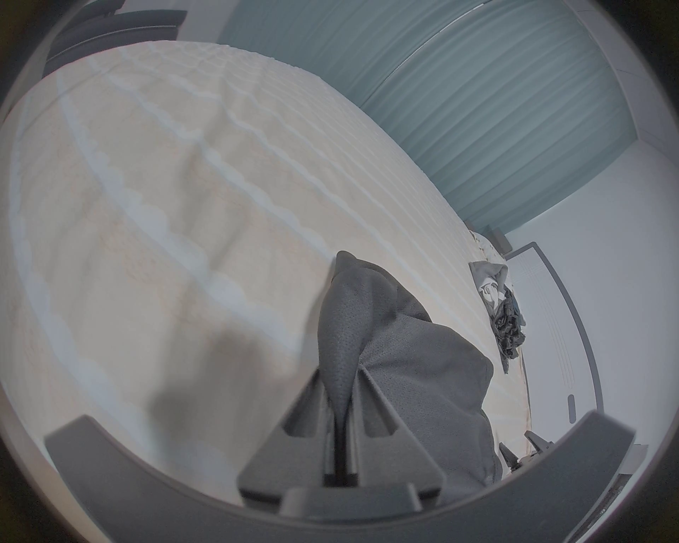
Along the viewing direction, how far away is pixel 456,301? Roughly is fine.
0.31 metres
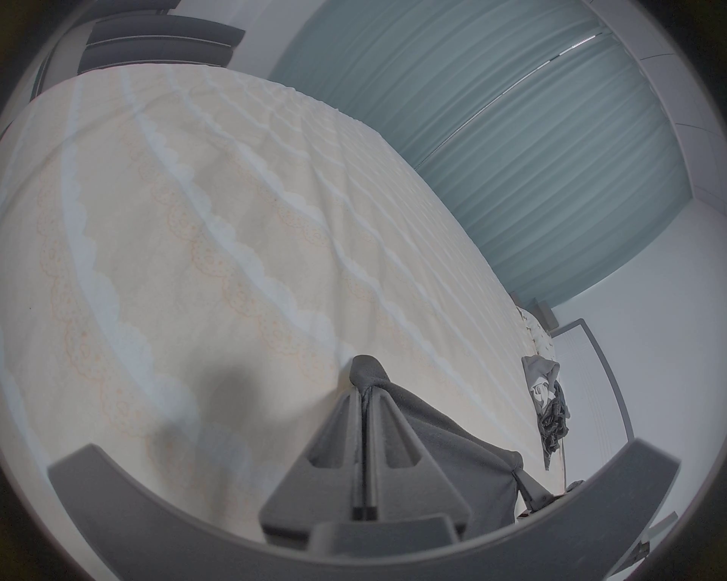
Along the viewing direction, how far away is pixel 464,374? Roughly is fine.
0.21 metres
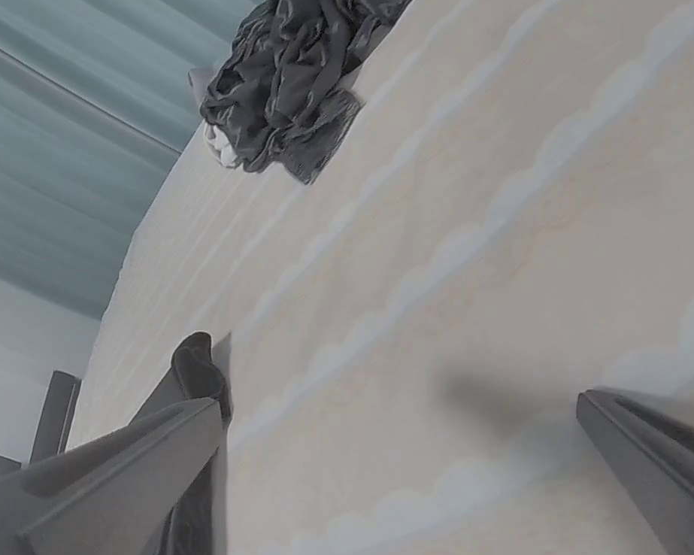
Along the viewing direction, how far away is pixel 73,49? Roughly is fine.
1.28 metres
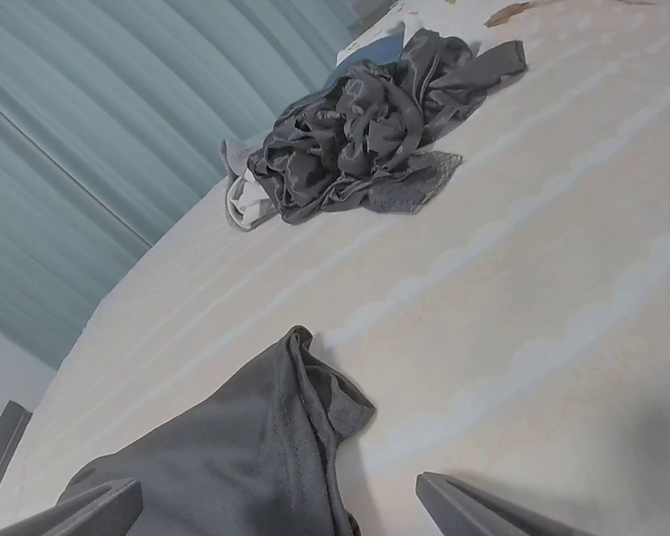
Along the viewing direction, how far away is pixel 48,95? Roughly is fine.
1.02 metres
